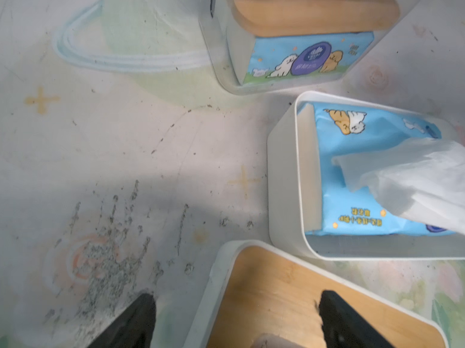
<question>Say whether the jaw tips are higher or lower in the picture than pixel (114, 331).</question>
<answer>higher</answer>
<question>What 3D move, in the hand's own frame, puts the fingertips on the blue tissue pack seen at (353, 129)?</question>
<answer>right: 9.1 centimetres, up: 5.0 centimetres and forward: 9.6 centimetres</answer>
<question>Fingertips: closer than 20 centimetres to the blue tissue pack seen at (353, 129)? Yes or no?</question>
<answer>yes</answer>
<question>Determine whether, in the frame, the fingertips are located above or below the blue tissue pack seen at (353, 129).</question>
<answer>below</answer>
